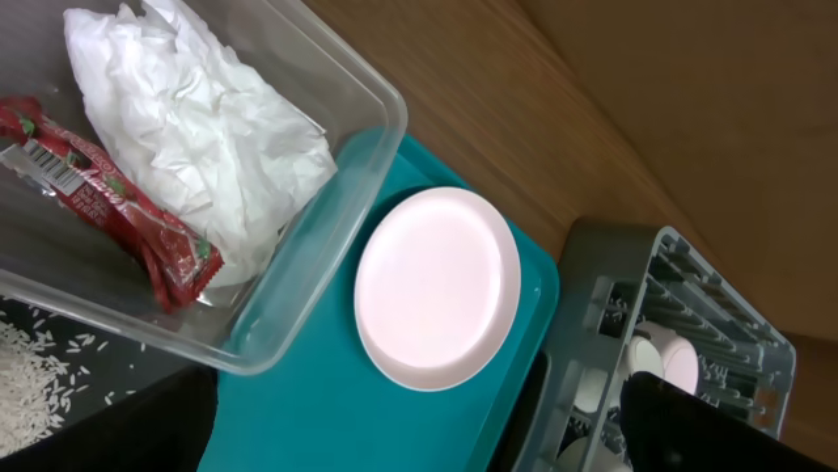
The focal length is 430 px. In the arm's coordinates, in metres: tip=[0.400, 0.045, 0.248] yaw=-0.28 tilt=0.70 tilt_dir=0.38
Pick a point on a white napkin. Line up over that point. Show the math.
White napkin: pixel (211, 142)
Going straight down, the gripper lands at: (230, 269)
Error right in the picture ≈ -0.012 m
Error up in the picture ≈ 0.083 m
Picture right, in the arm's axes = (cos(yaw), sin(yaw)) = (cos(-0.28), sin(-0.28)) = (0.961, -0.276)
Picture up, in the arm's axes = (-sin(yaw), cos(yaw)) = (0.276, 0.961)
Move = error right * picture right + error up * picture up = -0.012 * (0.961, -0.276) + 0.083 * (0.276, 0.961) = (0.011, 0.083) m
New position = tip + move = (0.400, 0.045) + (0.011, 0.083) = (0.411, 0.128) m
Length of the move = sqrt(0.011^2 + 0.083^2) = 0.084 m
Lined up to begin with (within 0.02 m)? 0.084 >= 0.02, so no
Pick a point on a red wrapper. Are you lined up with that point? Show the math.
Red wrapper: pixel (178, 257)
Going straight down, the gripper lands at: (230, 269)
Error right in the picture ≈ -0.032 m
Error up in the picture ≈ 0.011 m
Picture right, in the arm's axes = (cos(yaw), sin(yaw)) = (cos(-0.28), sin(-0.28)) = (0.961, -0.276)
Picture up, in the arm's axes = (-sin(yaw), cos(yaw)) = (0.276, 0.961)
Move = error right * picture right + error up * picture up = -0.032 * (0.961, -0.276) + 0.011 * (0.276, 0.961) = (-0.028, 0.019) m
New position = tip + move = (0.400, 0.045) + (-0.028, 0.019) = (0.372, 0.064) m
Length of the move = sqrt((-0.028)^2 + 0.019^2) = 0.034 m
Lined up (within 0.02 m)? 0.034 >= 0.02, so no
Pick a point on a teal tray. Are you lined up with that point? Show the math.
Teal tray: pixel (318, 414)
Going straight down, the gripper lands at: (230, 269)
Error right in the picture ≈ 0.071 m
Error up in the picture ≈ -0.131 m
Picture right, in the arm's axes = (cos(yaw), sin(yaw)) = (cos(-0.28), sin(-0.28)) = (0.961, -0.276)
Picture up, in the arm's axes = (-sin(yaw), cos(yaw)) = (0.276, 0.961)
Move = error right * picture right + error up * picture up = 0.071 * (0.961, -0.276) + (-0.131) * (0.276, 0.961) = (0.032, -0.145) m
New position = tip + move = (0.400, 0.045) + (0.032, -0.145) = (0.432, -0.100) m
Length of the move = sqrt(0.032^2 + (-0.145)^2) = 0.148 m
Lined up (within 0.02 m)? 0.148 >= 0.02, so no
